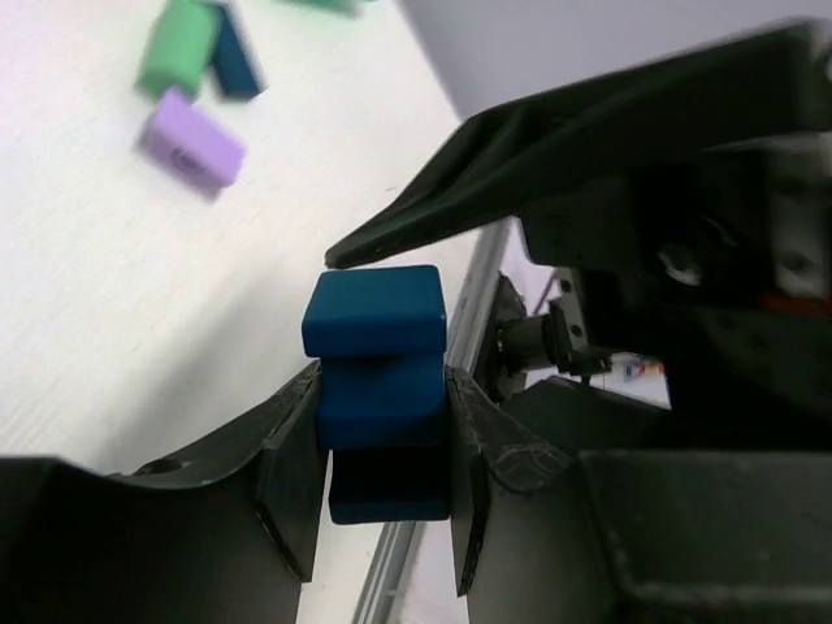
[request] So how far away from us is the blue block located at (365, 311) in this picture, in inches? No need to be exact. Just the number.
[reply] 4
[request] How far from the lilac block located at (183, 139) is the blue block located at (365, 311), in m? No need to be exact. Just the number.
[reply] 0.22
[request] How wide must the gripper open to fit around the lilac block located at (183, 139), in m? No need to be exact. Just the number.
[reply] 0.03
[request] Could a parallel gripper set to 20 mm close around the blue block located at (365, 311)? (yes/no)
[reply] No
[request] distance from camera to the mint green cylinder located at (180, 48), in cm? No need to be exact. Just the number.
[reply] 28
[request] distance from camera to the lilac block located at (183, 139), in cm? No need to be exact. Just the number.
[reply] 28
